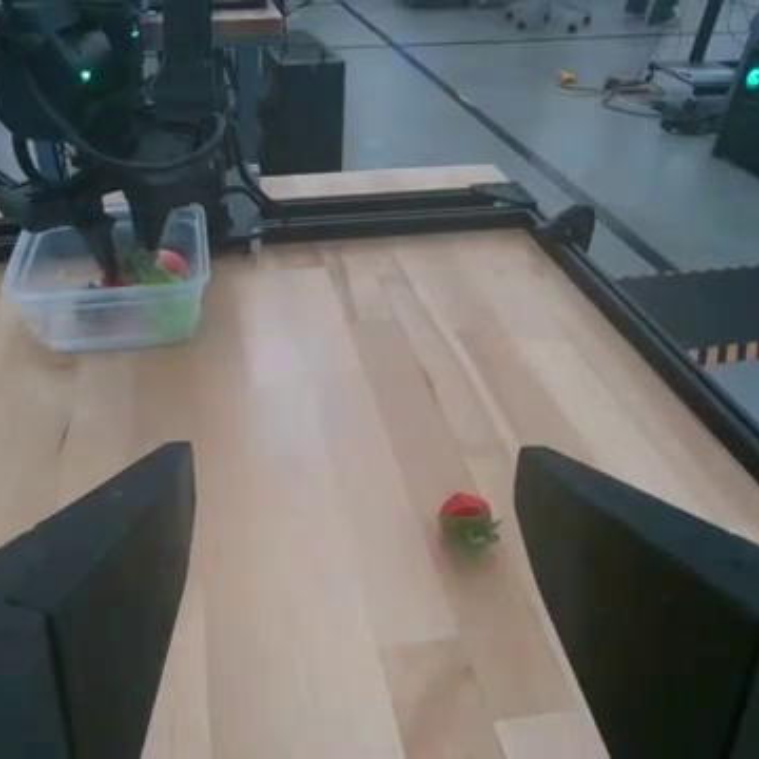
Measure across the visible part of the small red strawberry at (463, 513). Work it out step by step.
Physical size: about 3.6 cm
Endpoints: (455, 494), (478, 548)
Size in pixels = sqrt((478 - 455)^2 + (548 - 494)^2) = 59 px
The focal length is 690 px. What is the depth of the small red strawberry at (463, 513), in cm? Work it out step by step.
Depth = focal length * physical size / size in pixels = 690 * 3.6 / 59 = 42.1 cm
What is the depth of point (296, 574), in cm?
42.0
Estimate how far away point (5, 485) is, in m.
0.48
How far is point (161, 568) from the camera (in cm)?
9.5
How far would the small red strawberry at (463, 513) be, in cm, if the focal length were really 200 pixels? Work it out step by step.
Depth = focal length * physical size / size in pixels = 200 * 3.6 / 59 = 12.2 cm
